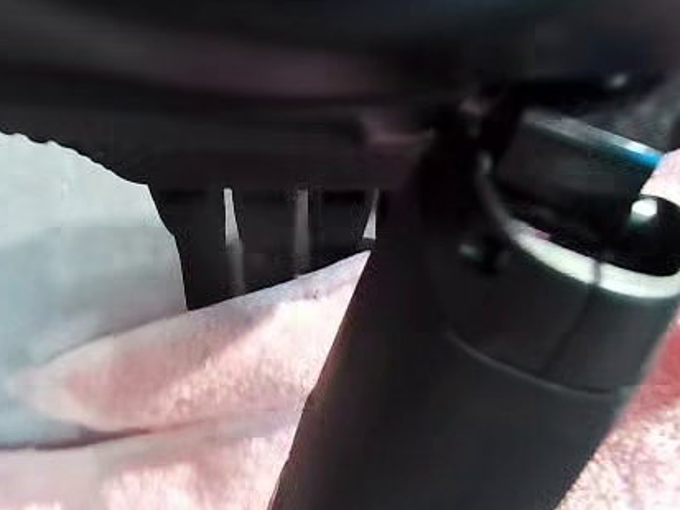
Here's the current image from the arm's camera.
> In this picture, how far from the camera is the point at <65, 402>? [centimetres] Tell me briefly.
Close to 16.8 centimetres.
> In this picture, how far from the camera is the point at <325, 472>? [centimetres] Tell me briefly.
Close to 7.1 centimetres.
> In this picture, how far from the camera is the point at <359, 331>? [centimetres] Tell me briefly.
Close to 6.8 centimetres.
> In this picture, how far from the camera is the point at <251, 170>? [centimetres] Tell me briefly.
Close to 7.4 centimetres.
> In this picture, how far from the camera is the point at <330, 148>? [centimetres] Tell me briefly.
Close to 6.7 centimetres.
